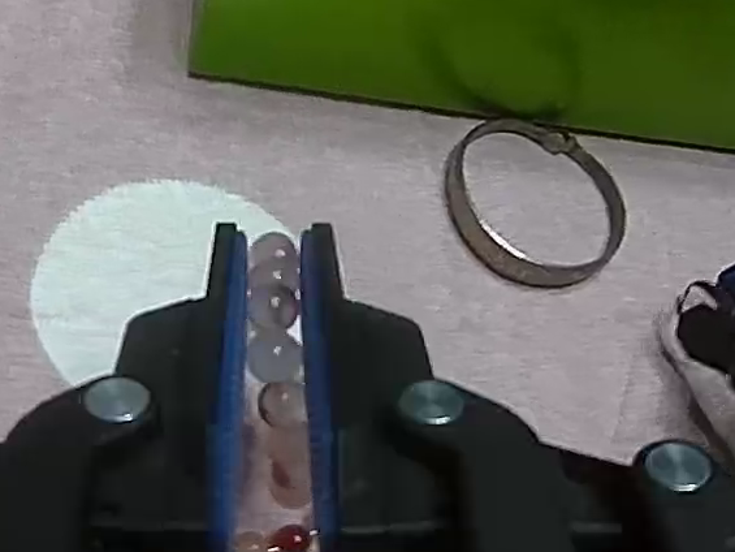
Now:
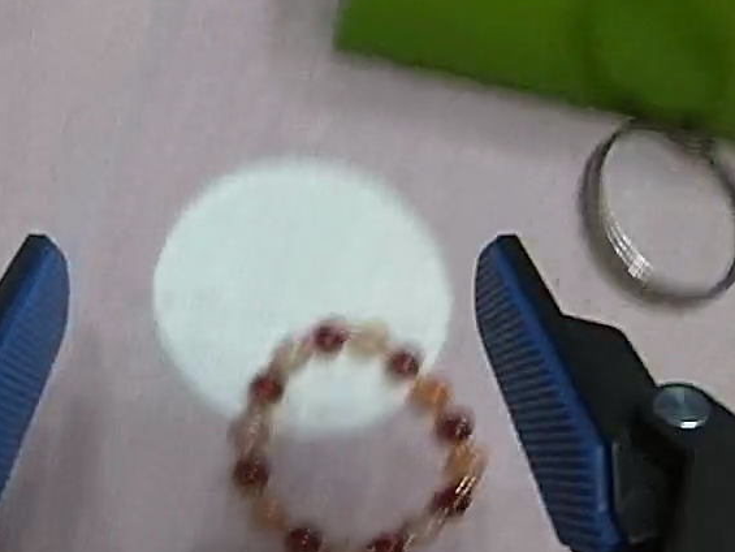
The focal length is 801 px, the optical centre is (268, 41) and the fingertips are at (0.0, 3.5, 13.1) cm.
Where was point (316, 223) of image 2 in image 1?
[185, 232]
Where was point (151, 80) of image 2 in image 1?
[17, 110]
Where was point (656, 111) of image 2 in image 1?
[514, 108]
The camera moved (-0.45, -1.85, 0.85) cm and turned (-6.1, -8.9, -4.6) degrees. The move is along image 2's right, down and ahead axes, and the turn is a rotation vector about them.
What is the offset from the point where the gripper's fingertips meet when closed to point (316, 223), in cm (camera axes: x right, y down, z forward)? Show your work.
Match in image 1: (185, 232)
Lens distortion: small
With the camera's turn undone = (185, 232) rotated by (6.1, 8.9, 4.6) degrees = (299, 141)
Disparity in y = 141 - 223 = -82 px
Pixels from centre = 141 - 41 = 100 px
Depth = (focal length * move down - pixels from centre * move ahead) / disparity = (801 * (-1.85) - 100 * 0.85) / (-82) = (-1481.85 - 85) / (-82) = -1566.85 / (-82) = 19.1 cm
Right of the camera = (x - centre x) * depth / focal length = (316 - 268) * 19.1 / 801 = 1.1 cm
Down from the camera = (y - centre y) * depth / focal length = (223 - 41) * 19.1 / 801 = 4.3 cm
Offset = (right, down, depth) - fingertips = (1.1, 4.3, 19.1) - (0.0, 3.5, 13.1) = (1.1, 0.8, 6.0) cm
Is that point where the fingertips would close? no
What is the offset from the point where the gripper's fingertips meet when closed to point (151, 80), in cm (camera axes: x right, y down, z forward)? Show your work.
Match in image 1: (17, 110)
Lens distortion: small
With the camera's turn undone = (17, 110) rotated by (6.1, 8.9, 4.6) degrees = (148, 9)
Disparity in y = 9 - 80 = -71 px
Pixels from centre = 9 - 41 = -32 px
Depth = (focal length * move down - pixels from centre * move ahead) / disparity = (801 * (-1.85) - (-32) * 0.85) / (-71) = (-1481.85 - (-27.2)) / (-71) = -1454.65 / (-71) = 20.5 cm
Right of the camera = (x - centre x) * depth / focal length = (151 - 268) * 20.5 / 801 = -3.0 cm
Down from the camera = (y - centre y) * depth / focal length = (80 - 41) * 20.5 / 801 = 1.0 cm
Offset = (right, down, depth) - fingertips = (-3.0, 1.0, 20.5) - (0.0, 3.5, 13.1) = (-3.0, -2.5, 7.4) cm
Is that point where the fingertips would close? no
